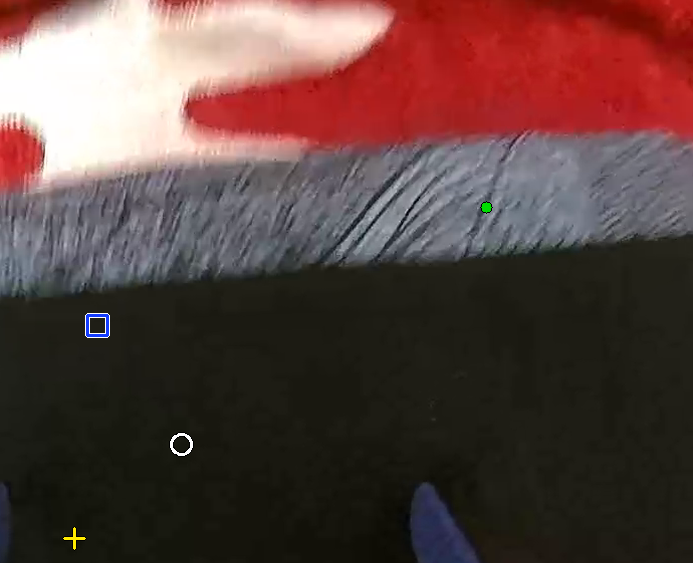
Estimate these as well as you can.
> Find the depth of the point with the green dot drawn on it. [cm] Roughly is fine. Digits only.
18
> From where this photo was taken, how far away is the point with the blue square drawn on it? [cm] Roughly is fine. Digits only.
15
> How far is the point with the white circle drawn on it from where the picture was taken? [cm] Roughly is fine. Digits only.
15
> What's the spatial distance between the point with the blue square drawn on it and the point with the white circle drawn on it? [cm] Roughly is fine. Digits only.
4
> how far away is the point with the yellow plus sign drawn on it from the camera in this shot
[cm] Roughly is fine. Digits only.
13
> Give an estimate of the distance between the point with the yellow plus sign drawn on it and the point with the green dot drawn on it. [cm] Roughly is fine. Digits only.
15
